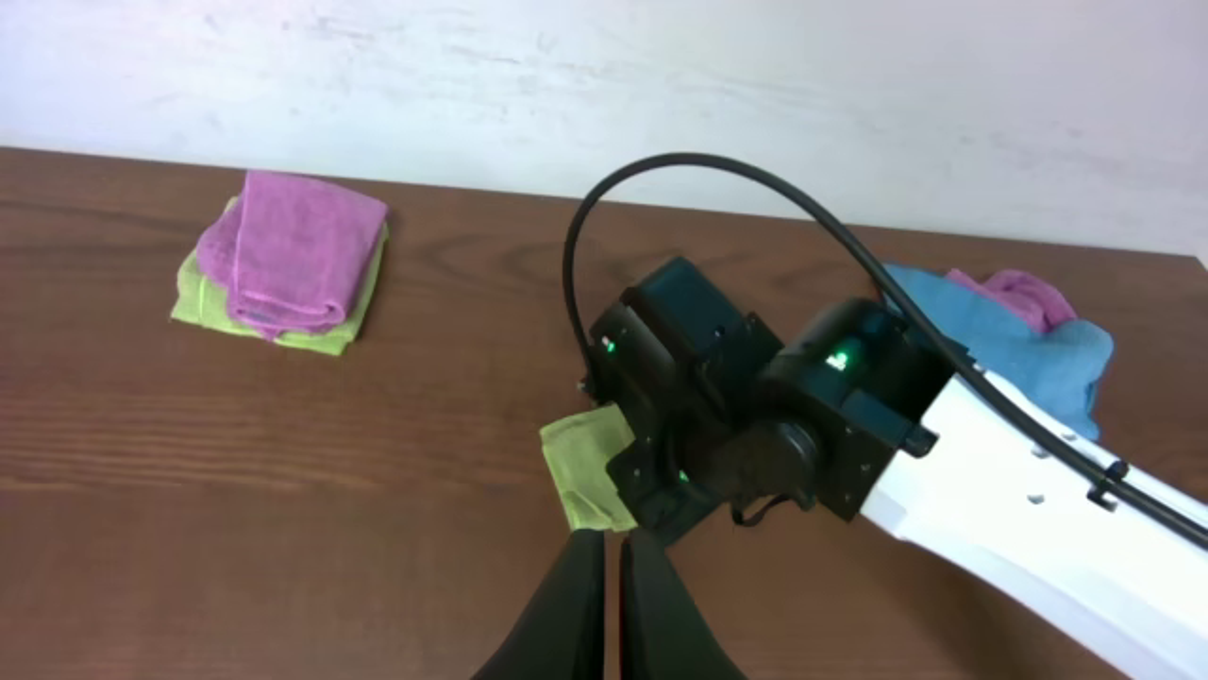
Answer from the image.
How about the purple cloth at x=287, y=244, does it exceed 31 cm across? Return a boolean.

false

